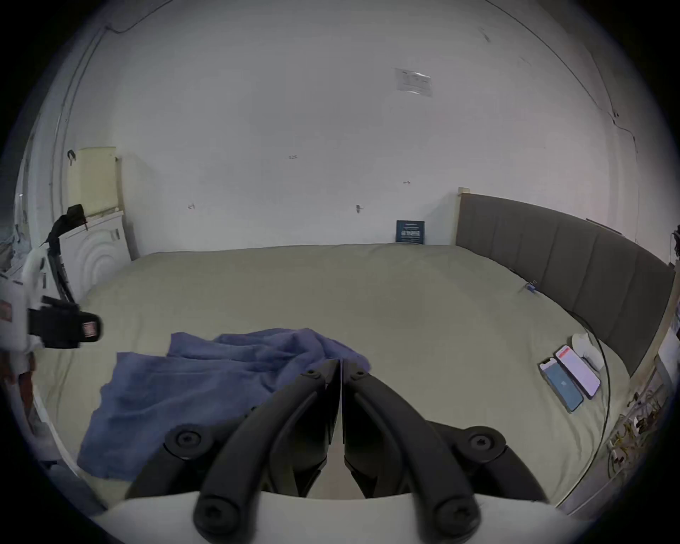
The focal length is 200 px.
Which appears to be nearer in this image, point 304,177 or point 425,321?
point 425,321

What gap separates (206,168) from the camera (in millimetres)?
853

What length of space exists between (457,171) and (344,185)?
27.16 inches

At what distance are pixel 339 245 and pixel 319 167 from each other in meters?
0.414

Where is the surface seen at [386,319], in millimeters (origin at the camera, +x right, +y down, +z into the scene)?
(104, 106, 437)

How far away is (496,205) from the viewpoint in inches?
26.83

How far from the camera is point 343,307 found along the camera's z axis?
1.584 ft

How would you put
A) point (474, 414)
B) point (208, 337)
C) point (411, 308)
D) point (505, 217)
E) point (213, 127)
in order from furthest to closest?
point (213, 127) → point (505, 217) → point (411, 308) → point (208, 337) → point (474, 414)

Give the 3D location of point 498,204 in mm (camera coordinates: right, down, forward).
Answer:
(687, -292, 665)

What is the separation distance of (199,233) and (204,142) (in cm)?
53.3

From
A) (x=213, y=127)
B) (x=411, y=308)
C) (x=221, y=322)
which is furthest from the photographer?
(x=213, y=127)

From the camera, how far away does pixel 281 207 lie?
3.254 feet

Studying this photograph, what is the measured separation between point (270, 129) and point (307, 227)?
0.572 metres

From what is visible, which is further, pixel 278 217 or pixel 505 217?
pixel 278 217

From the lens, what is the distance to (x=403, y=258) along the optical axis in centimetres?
80.7

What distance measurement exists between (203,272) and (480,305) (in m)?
0.969

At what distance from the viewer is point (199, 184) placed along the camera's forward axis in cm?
88.4

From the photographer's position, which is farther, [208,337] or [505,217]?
[505,217]

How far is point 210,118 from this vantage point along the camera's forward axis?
2.414 ft

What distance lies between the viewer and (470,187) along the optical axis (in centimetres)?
101.3

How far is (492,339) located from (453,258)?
0.512m

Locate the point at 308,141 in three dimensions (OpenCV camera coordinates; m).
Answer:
(-0.158, -0.656, 0.870)

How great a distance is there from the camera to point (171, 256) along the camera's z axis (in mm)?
912
